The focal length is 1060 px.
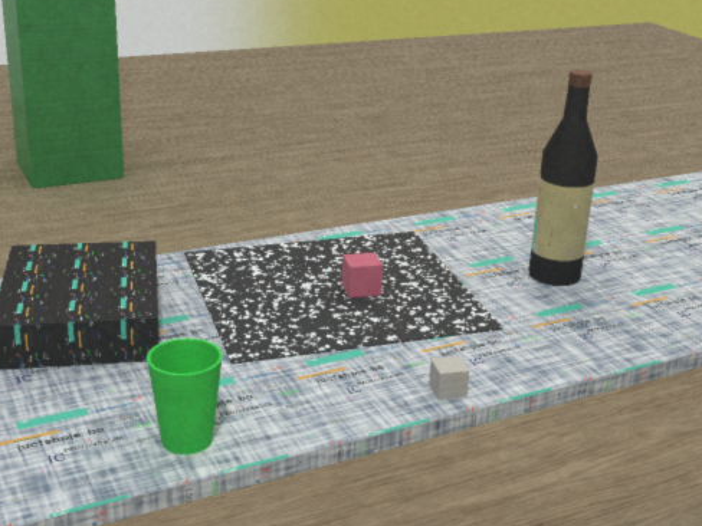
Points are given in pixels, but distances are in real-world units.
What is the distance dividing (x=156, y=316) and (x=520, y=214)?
0.72 metres

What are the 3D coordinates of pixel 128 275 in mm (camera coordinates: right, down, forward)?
(-279, 15, 1341)

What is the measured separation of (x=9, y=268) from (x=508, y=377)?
2.087ft

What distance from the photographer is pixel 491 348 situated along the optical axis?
1.32 m

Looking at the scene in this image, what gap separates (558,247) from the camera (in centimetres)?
147.2

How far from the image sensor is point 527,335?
4.460 ft

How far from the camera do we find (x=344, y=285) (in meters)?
1.45

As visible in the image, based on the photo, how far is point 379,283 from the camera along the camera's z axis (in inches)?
56.41

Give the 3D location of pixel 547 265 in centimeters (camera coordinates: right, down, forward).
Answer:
(27.8, 0.3, 148.9)

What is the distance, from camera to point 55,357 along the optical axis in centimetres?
124.1

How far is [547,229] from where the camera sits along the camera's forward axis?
1470mm

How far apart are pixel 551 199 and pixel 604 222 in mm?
309

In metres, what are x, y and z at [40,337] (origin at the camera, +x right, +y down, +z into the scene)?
(-0.354, 0.085, 1.227)

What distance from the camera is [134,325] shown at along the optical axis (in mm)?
1242

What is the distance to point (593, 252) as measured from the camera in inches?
63.42

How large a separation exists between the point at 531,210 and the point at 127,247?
69.2cm
